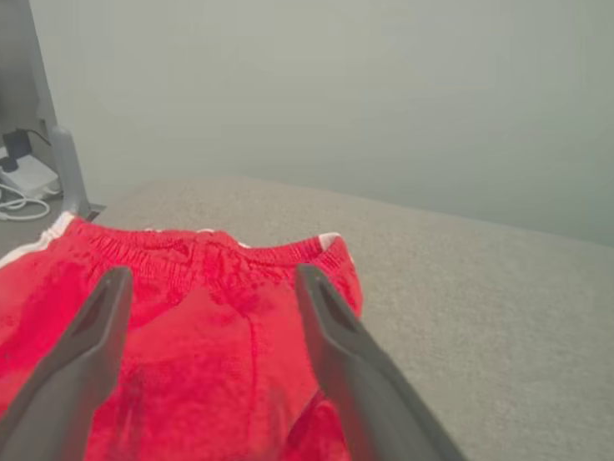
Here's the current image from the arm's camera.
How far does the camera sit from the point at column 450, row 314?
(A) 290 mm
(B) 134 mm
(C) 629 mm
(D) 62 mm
(A)

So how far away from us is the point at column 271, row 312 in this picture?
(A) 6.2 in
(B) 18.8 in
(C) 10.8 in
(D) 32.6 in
(A)

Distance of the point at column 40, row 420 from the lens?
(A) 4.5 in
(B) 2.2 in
(B)

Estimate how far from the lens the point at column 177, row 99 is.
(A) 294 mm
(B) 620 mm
(B)

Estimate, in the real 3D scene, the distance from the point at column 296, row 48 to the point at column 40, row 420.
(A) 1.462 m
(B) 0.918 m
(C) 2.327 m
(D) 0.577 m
(D)

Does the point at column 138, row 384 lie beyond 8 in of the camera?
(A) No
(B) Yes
(A)

